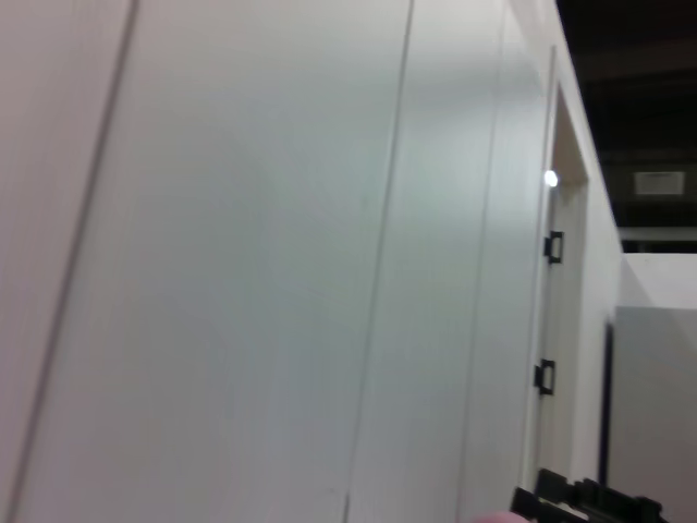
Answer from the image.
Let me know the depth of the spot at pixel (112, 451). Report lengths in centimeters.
40.6 cm

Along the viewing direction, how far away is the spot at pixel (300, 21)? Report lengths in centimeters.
53.2 cm

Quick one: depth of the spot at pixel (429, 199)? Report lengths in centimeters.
79.1 cm

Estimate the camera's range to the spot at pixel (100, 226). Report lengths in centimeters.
37.9 cm

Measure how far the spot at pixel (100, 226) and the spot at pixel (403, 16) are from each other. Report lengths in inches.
17.3 in

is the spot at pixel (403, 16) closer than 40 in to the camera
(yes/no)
yes

